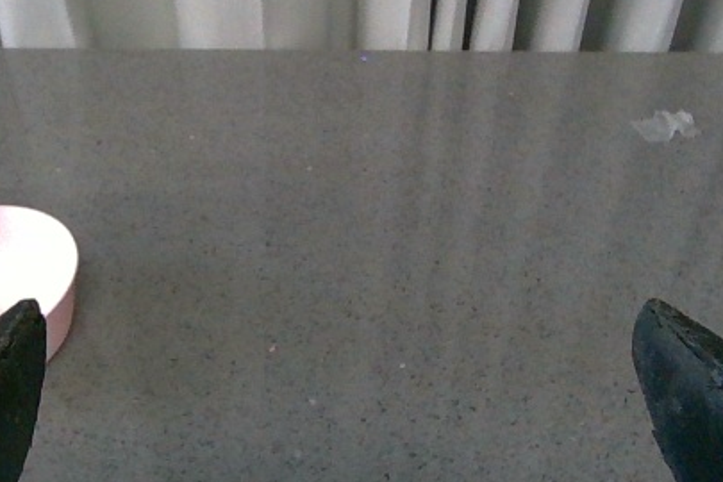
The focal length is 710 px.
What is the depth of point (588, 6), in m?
0.672
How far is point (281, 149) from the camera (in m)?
0.564
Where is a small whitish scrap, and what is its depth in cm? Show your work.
Position in the image: (659, 129)
Opposite edges: (634, 126), (697, 126)
Size in pixels = 697 - 634 = 63 px
Physical size ≈ 5.2 cm
Depth = focal length * physical size / size in pixels = 710 * 5.2 / 63 = 58.6 cm
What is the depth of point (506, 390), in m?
0.370
